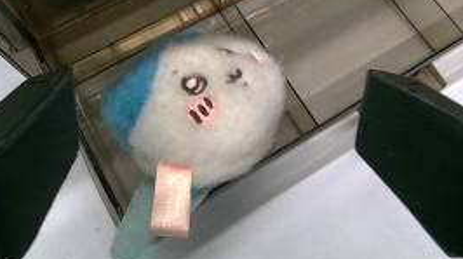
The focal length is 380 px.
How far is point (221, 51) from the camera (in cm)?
12.3
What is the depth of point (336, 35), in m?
0.165
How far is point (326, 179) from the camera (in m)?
0.145
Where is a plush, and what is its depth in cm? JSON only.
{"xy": [192, 105], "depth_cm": 11.0}
